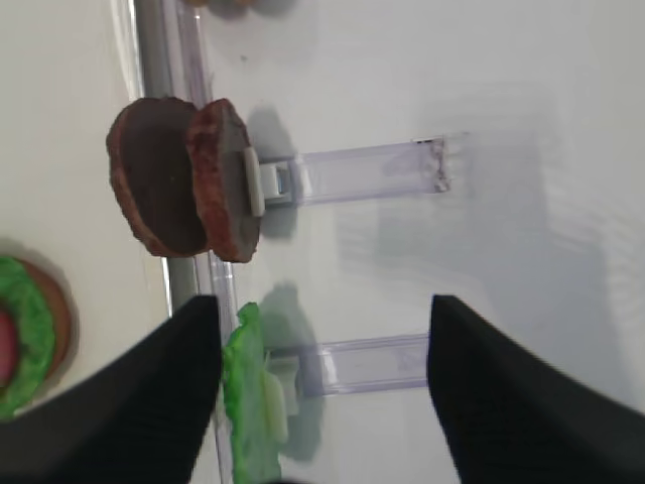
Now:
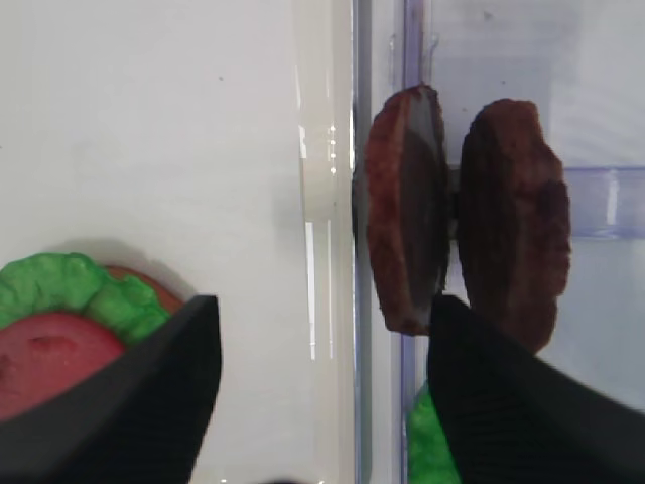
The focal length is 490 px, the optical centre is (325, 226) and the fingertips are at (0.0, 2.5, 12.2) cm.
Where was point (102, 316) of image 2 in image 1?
out of view
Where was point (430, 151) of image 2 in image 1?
[178, 133]
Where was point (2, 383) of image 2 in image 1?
out of view
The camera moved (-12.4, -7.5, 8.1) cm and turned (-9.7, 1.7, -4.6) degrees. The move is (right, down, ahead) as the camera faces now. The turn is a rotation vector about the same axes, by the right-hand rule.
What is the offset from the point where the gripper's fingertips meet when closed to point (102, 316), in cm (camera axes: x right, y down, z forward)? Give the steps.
Match in image 1: out of view, so can't triangulate
Estimated depth ≈ 23.2 cm
Right of the camera ≈ -10.4 cm
Down from the camera ≈ 4.2 cm
From the fingertips = (right, down, depth) - fingertips = (-10.4, 4.2, 23.2) - (0.0, 2.5, 12.2) = (-10.4, 1.7, 11.0) cm
Would closing now pinch that exact spot? no
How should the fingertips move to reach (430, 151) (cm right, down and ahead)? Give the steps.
Match in image 1: (178, 133)
Lens distortion: small
Without the rotation = (178, 133) rotated by (9.7, -1.7, 4.6) degrees = (166, 29)
Parallax in x = 166 - 430 = -264 px
Pixels from centre = 166 - 325 = -159 px
Depth = (focal length × move right - pixels from centre × move ahead) / parallax = (490 × (-12.4) - (-159) × 8.1) / (-264) = (-6076 - (-1287.9)) / (-264) = -4788.1 / (-264) = 18.1 cm
Right of the camera = (x - centre x) × depth / focal length = (430 - 325) × 18.1 / 490 = 3.9 cm
Down from the camera = (y - centre y) × depth / focal length = (151 - 226) × 18.1 / 490 = -2.8 cm
From the fingertips = (right, down, depth) - fingertips = (3.9, -2.8, 18.1) - (0.0, 2.5, 12.2) = (3.9, -5.3, 5.9) cm
Would closing now pinch that exact spot? no
